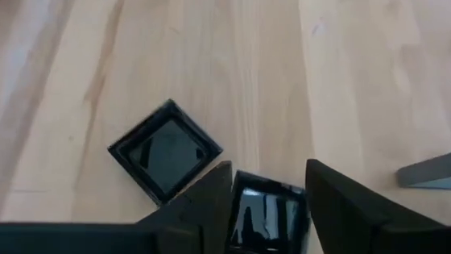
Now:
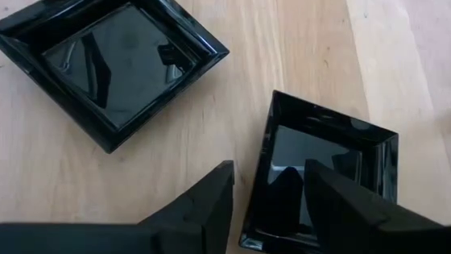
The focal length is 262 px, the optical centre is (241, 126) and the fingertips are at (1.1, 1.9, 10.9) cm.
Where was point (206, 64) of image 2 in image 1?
[211, 156]
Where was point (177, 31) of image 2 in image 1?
[195, 134]
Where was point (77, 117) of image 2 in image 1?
[145, 188]
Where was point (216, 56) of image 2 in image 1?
[216, 152]
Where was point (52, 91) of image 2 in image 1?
[134, 175]
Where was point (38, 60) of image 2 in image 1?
[127, 158]
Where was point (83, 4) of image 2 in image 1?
[149, 125]
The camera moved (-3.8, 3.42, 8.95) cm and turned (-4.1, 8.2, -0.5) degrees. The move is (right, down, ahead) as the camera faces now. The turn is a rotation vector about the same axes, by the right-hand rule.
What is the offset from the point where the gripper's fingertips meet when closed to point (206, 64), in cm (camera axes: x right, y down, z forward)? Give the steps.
Same point in image 1: (211, 156)
Lens distortion: small
With the camera's turn undone = (211, 156) rotated by (4.1, -8.2, 0.5) degrees = (172, 137)
Shift in y = 137 - 64 = 73 px
Pixels from centre = 137 - 126 = 11 px
Depth = (focal length * move down - pixels from centre * move ahead) / shift = (262 * 3.42 - 11 * 8.95) / 73 = (896.04 - 98.45) / 73 = 797.59 / 73 = 10.9 cm
Right of the camera = (x - centre x) * depth / focal length = (206 - 241) * 10.9 / 262 = -1.5 cm
Down from the camera = (y - centre y) * depth / focal length = (64 - 126) * 10.9 / 262 = -2.6 cm
From the fingertips = (right, down, depth) - fingertips = (-1.5, -2.6, 10.9) - (1.1, 1.9, 10.9) = (-2.6, -4.5, 0.0) cm
Would closing now pinch that exact spot? no
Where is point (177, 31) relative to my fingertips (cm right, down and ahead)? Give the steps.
Same point in image 1: (195, 134)
Lens distortion: small
With the camera's turn undone = (195, 134) rotated by (4.1, -8.2, 0.5) degrees = (155, 115)
Shift in y = 115 - 31 = 84 px
Pixels from centre = 115 - 126 = -11 px
Depth = (focal length * move down - pixels from centre * move ahead) / shift = (262 * 3.42 - (-11) * 8.95) / 84 = (896.04 - (-98.45)) / 84 = 994.49 / 84 = 11.8 cm
Right of the camera = (x - centre x) * depth / focal length = (177 - 241) * 11.8 / 262 = -2.9 cm
Down from the camera = (y - centre y) * depth / focal length = (31 - 126) * 11.8 / 262 = -4.3 cm
From the fingertips = (right, down, depth) - fingertips = (-2.9, -4.3, 11.8) - (1.1, 1.9, 10.9) = (-4.0, -6.2, 0.9) cm
Would closing now pinch that exact spot? no
